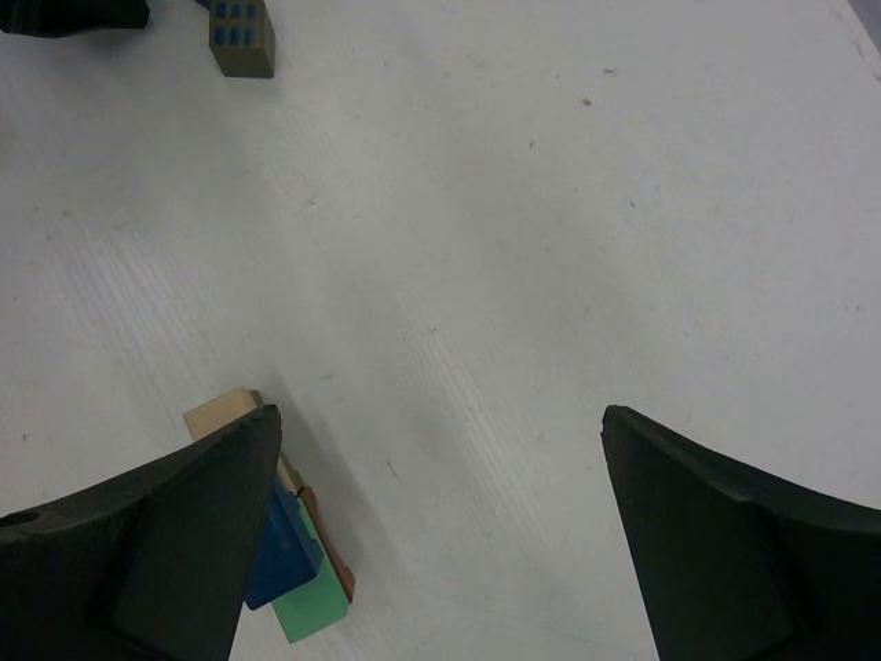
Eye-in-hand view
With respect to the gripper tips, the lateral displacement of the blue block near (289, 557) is 65 millimeters to the left.
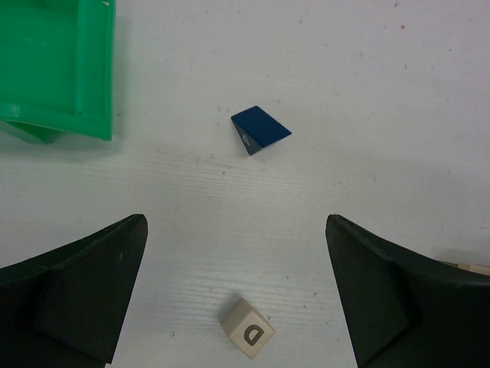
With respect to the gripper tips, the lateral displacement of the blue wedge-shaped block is 17 millimeters to the right.
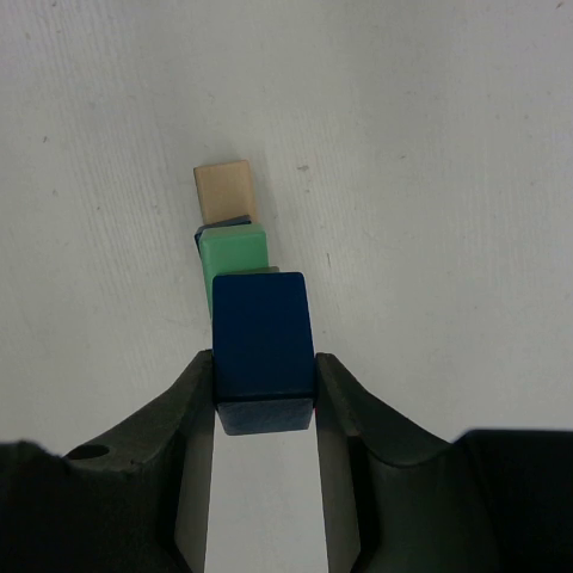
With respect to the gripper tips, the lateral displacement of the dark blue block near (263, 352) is 2 millimeters to the left.
